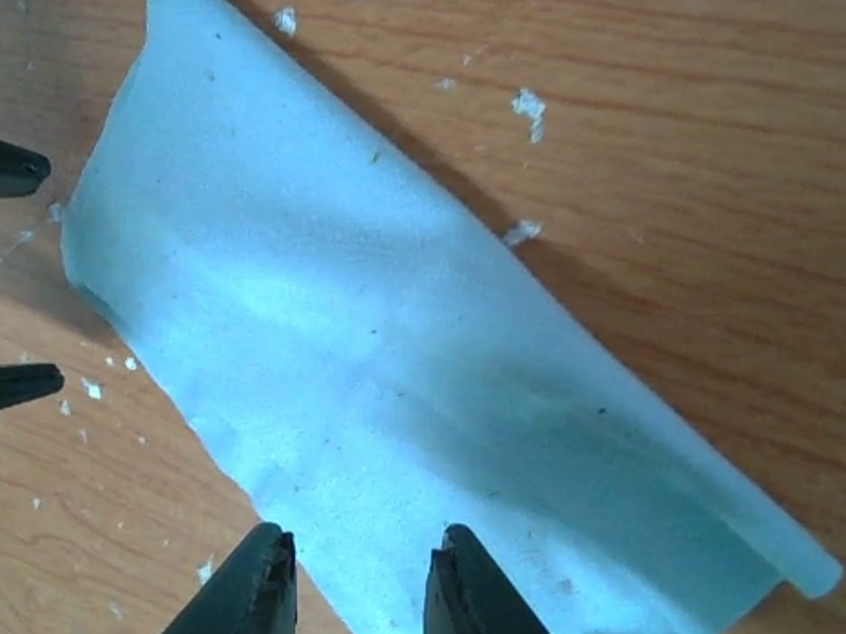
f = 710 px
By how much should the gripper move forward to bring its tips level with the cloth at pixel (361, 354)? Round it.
3 cm.
